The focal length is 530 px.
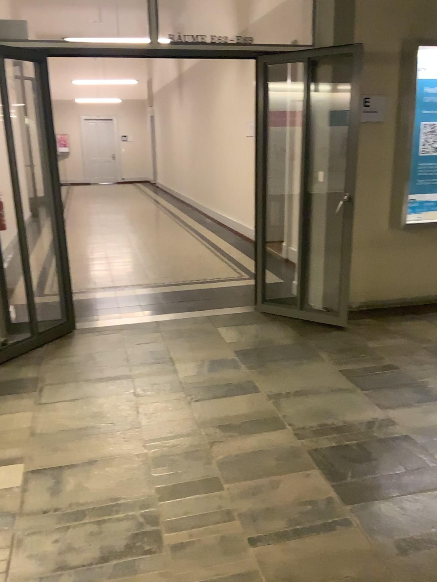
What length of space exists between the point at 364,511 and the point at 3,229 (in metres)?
3.27

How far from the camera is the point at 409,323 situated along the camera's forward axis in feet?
14.4

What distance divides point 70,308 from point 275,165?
2.19 m

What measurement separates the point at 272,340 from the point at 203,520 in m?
2.00

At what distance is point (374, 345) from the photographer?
12.9ft

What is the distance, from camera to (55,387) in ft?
10.8

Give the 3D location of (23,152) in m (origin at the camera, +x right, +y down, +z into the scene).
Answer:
(-1.50, -1.06, 4.05)

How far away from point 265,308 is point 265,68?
1.97 m

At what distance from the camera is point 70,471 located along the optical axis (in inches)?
97.1

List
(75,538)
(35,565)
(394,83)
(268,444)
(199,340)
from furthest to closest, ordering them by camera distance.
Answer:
(394,83) > (199,340) > (268,444) > (75,538) > (35,565)

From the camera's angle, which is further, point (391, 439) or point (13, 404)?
point (13, 404)

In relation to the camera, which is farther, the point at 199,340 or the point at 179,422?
the point at 199,340

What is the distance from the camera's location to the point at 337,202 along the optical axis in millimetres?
4464

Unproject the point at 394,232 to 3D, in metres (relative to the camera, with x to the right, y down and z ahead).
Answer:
(1.55, -0.52, 4.67)

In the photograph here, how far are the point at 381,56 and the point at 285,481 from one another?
3465 mm

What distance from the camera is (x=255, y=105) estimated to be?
4.22 metres

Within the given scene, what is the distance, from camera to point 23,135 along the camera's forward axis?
403cm

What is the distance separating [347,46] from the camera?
389 centimetres

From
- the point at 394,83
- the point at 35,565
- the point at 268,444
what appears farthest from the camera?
the point at 394,83

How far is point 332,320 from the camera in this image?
14.4 feet

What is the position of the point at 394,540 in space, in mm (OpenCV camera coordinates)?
(672, 956, 2019)

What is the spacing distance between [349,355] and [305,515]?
1.75 m

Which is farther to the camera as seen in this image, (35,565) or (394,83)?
(394,83)
